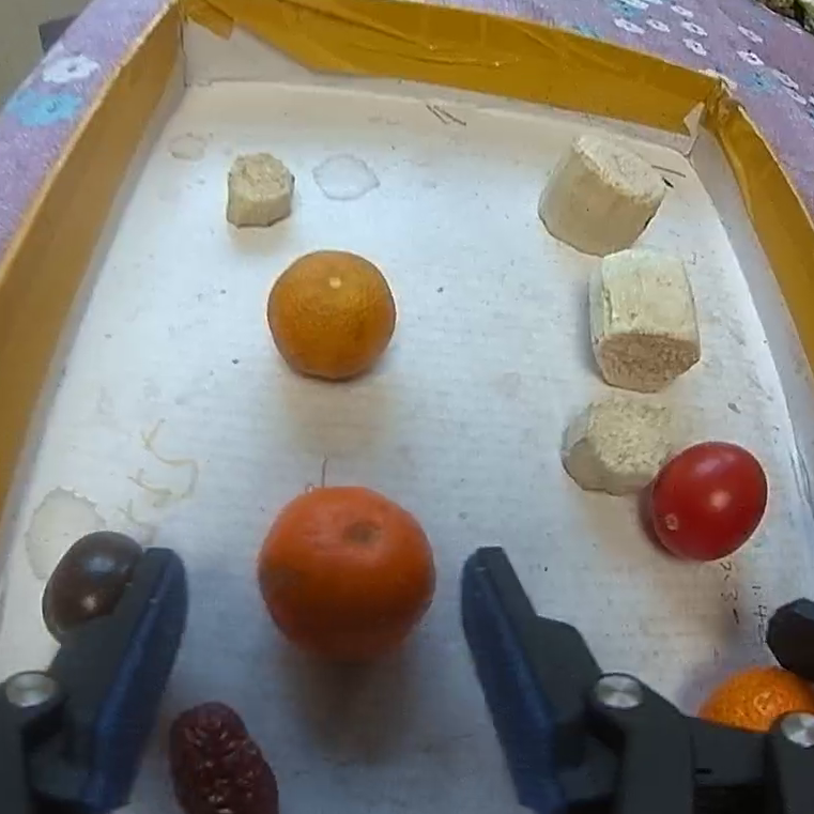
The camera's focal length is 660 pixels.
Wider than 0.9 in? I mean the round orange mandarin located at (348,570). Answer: Yes.
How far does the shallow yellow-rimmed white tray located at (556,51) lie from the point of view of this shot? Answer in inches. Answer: About 8.8 in.
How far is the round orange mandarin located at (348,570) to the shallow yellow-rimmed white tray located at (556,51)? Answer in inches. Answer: I'd say 8.6 in.
